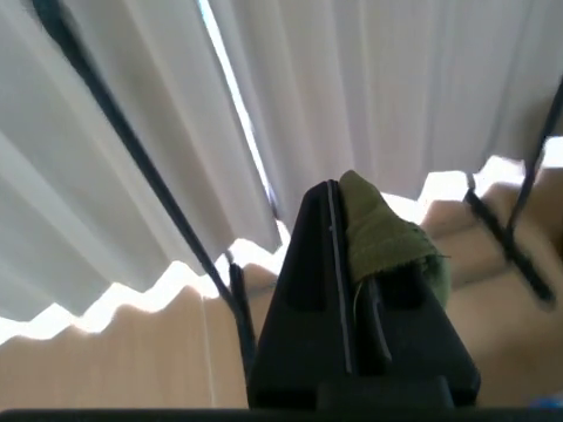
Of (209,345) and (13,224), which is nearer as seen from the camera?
(13,224)

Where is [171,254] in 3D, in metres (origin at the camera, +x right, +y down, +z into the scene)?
(-0.302, 0.120, 1.098)

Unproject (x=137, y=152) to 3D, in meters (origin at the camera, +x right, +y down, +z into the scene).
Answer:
(-0.206, -0.085, 0.575)

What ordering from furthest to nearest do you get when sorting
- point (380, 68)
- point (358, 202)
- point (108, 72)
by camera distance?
point (380, 68), point (108, 72), point (358, 202)

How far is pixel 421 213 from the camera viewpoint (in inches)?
44.34

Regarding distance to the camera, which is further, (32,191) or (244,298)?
(244,298)

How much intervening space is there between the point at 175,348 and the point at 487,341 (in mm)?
790

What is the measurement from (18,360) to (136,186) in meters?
0.693

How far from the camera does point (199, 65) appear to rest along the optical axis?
2.231 feet

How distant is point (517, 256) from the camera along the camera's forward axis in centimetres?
96.9

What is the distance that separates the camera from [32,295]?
1.070 m

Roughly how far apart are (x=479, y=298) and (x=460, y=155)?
1.310 feet

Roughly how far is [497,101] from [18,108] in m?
1.009

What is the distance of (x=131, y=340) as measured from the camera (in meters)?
1.106

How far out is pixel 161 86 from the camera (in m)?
0.756

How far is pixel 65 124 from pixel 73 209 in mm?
195

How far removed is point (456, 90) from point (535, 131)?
0.321m

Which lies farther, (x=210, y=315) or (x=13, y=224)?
(x=210, y=315)

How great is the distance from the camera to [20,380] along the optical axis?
111.2 cm

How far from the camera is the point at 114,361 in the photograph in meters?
1.080

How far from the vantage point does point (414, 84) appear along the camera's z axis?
2.685ft

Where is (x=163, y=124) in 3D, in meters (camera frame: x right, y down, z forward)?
(-0.237, -0.176, 0.801)

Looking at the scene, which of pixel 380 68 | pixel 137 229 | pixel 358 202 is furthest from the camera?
pixel 137 229
